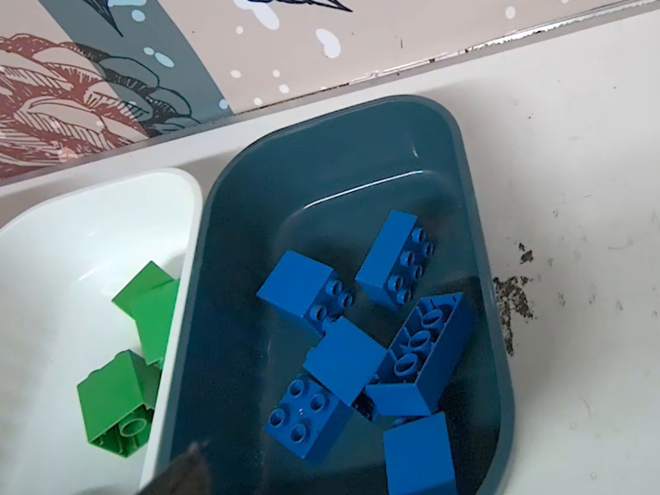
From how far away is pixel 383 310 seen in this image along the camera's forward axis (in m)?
0.357

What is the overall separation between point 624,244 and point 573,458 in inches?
4.66

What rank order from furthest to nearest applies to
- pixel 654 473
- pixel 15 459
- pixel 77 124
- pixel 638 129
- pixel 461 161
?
pixel 77 124, pixel 15 459, pixel 638 129, pixel 461 161, pixel 654 473

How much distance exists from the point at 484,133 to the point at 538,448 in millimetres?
209

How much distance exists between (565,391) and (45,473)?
310mm

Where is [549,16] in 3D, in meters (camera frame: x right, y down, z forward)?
(0.192, -0.192, 0.446)

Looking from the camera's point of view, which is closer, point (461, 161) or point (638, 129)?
point (461, 161)

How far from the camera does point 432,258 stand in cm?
35.9

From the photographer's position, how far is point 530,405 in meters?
0.292

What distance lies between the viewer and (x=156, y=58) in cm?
52.9

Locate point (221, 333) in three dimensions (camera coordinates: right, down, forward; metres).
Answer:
(-0.055, 0.043, 0.350)

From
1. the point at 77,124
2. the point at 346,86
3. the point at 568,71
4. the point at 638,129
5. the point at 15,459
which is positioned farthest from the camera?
the point at 77,124

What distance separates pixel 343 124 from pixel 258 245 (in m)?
0.095

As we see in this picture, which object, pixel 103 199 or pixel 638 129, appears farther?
pixel 103 199

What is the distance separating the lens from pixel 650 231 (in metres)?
0.303

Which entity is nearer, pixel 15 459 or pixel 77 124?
pixel 15 459

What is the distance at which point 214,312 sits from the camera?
35.1cm

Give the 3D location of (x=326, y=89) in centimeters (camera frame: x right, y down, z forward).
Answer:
(0.0, -13.9, 52.8)

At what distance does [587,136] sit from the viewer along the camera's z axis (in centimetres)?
35.4

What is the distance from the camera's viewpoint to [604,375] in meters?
0.280

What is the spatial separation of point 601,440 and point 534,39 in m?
0.305

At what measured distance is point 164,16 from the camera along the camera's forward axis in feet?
1.632

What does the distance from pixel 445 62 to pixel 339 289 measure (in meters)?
0.241
